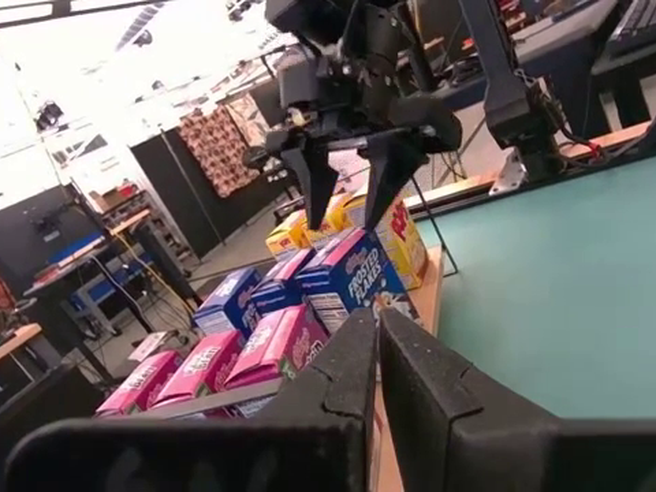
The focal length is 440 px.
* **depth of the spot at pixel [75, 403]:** 232.2 cm.
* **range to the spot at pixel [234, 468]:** 3.6 cm.
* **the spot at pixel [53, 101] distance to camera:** 469.8 cm.
